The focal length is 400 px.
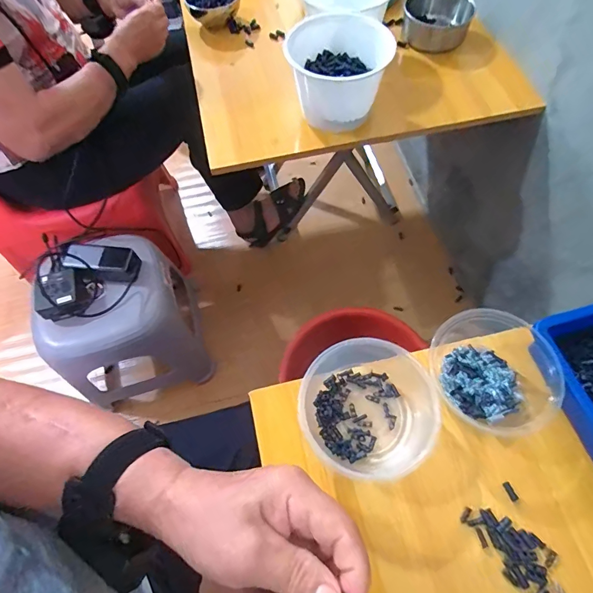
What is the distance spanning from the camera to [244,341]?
1.089 metres

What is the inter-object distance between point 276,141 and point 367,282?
0.462m

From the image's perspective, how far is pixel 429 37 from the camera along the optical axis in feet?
2.670

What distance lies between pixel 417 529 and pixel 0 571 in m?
0.359

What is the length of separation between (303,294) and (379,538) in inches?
30.32

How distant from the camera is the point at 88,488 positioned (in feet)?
0.848

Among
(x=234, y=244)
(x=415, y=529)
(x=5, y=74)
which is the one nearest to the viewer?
(x=415, y=529)

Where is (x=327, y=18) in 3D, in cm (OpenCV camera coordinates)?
(5.2, -46.5, 66.3)

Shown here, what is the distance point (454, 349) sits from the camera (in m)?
0.489

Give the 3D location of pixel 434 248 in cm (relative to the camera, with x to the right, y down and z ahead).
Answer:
(40.4, -14.1, 116.0)

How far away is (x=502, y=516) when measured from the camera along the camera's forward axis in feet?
1.347

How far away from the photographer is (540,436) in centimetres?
43.9

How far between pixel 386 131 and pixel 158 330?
1.837 feet

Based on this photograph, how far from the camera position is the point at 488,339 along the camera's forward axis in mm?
502

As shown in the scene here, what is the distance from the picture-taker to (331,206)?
1194mm

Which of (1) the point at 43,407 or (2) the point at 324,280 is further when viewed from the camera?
(2) the point at 324,280

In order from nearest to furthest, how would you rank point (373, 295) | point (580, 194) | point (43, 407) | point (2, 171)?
point (43, 407)
point (580, 194)
point (2, 171)
point (373, 295)

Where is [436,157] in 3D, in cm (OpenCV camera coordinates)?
(41.2, -40.9, 117.0)

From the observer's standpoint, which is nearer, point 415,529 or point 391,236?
point 415,529

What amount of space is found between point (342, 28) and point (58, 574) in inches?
31.65

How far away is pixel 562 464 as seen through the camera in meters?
0.431

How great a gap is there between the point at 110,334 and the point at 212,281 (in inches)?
15.87

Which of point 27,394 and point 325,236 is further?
point 325,236
